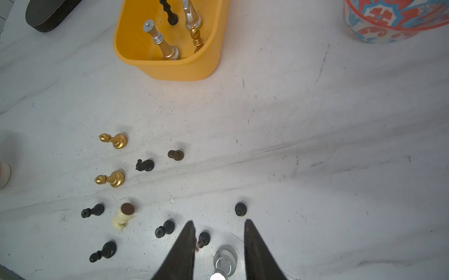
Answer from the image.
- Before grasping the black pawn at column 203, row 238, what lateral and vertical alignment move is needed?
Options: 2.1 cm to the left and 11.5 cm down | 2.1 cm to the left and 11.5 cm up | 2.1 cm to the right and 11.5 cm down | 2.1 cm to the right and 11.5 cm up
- 2.1 cm to the left and 11.5 cm down
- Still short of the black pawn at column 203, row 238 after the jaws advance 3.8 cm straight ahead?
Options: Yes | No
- Yes
